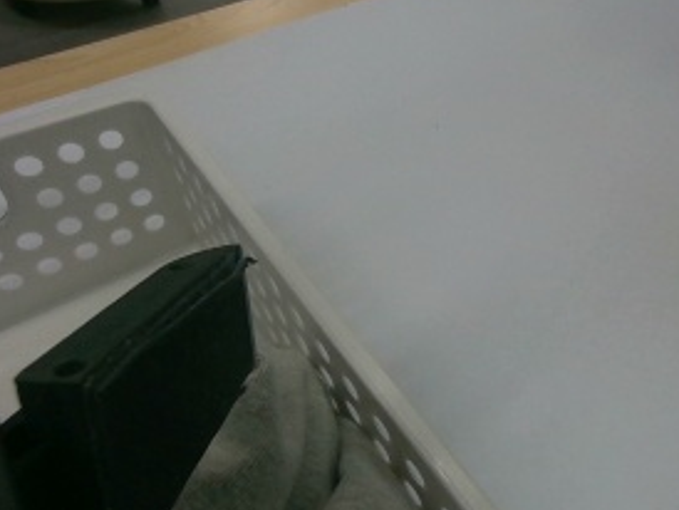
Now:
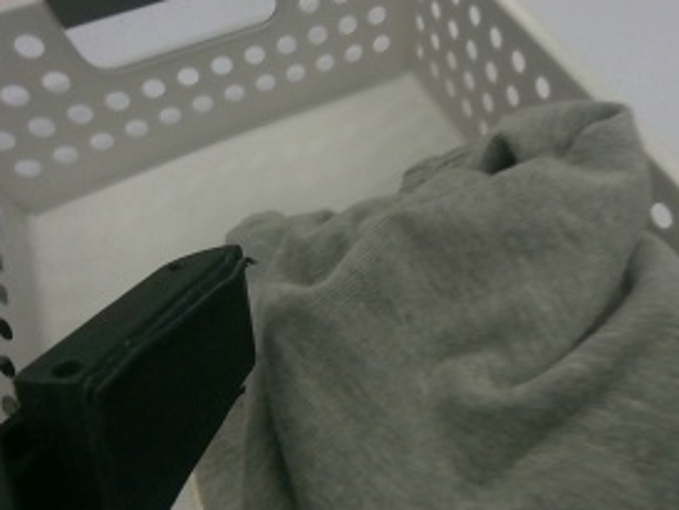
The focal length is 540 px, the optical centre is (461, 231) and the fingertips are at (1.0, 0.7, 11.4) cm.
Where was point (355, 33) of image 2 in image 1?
[118, 218]
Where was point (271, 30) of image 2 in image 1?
[4, 230]
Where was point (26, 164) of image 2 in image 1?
out of view
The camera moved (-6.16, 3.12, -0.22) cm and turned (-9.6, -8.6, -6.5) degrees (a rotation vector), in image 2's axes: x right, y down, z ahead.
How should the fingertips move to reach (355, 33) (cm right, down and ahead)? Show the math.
Match in image 1: (118, 218)
Lens distortion: small
Corrected for the turn = (118, 218) rotated by (9.6, 8.6, 6.5) degrees = (225, 98)
Shift in x = 225 − 355 = -130 px
Pixels from centre = 225 − 461 = -236 px
Depth = (focal length × move right − pixels from centre × move ahead) / shift = (540 × (-6.16) − (-236) × (-0.22)) / (-130) = (-3326.4 − 51.92) / (-130) = -3378.32 / (-130) = 26.0 cm
Right of the camera = (x − centre x) × depth / focal length = (355 − 461) × 26.0 / 540 = -5.1 cm
Down from the camera = (y − centre y) × depth / focal length = (33 − 231) × 26.0 / 540 = -9.5 cm
Offset = (right, down, depth) − fingertips = (-5.1, -9.5, 26.0) − (1.0, 0.7, 11.4) = (-6.1, -10.2, 14.6) cm
Would the fingertips close on that exact spot? no
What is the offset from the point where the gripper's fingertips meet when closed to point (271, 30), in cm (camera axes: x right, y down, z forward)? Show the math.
Match in image 1: (4, 230)
Lens distortion: small
Corrected for the turn = (4, 230) rotated by (9.6, 8.6, 6.5) degrees = (128, 100)
Shift in x = 128 − 271 = -143 px
Pixels from centre = 128 − 461 = -333 px
Depth = (focal length × move right − pixels from centre × move ahead) / shift = (540 × (-6.16) − (-333) × (-0.22)) / (-143) = (-3326.4 − 73.26) / (-143) = -3399.66 / (-143) = 23.8 cm
Right of the camera = (x − centre x) × depth / focal length = (271 − 461) × 23.8 / 540 = -8.4 cm
Down from the camera = (y − centre y) × depth / focal length = (30 − 231) × 23.8 / 540 = -8.9 cm
Offset = (right, down, depth) − fingertips = (-8.4, -8.9, 23.8) − (1.0, 0.7, 11.4) = (-9.4, -9.6, 12.4) cm
Would the fingertips close on that exact spot? no
